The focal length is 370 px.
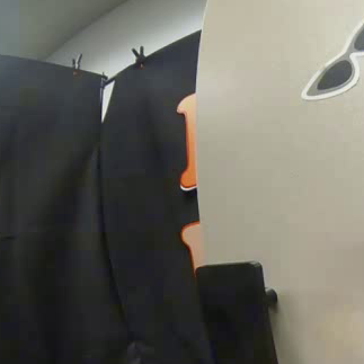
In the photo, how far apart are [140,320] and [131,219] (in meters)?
0.29

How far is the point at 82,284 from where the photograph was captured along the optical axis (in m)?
0.90

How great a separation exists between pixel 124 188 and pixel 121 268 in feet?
0.75

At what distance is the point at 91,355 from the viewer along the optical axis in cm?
83.0

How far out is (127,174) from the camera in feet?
3.25

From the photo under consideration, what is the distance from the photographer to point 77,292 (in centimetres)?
88.0

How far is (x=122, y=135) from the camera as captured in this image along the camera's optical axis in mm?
1033

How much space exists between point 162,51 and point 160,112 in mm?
230

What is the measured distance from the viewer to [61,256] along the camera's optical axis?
89.6 centimetres

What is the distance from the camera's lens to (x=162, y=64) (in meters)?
1.00

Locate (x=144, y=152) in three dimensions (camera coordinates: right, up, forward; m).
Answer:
(-0.102, 0.088, 0.969)

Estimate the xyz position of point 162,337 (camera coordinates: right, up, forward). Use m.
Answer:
(-0.073, -0.416, 0.847)

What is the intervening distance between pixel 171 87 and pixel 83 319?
67.5 centimetres

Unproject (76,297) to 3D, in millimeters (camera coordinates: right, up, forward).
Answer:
(-289, -289, 874)

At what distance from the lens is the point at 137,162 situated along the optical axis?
38.54 inches

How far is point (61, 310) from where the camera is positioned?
33.12 inches
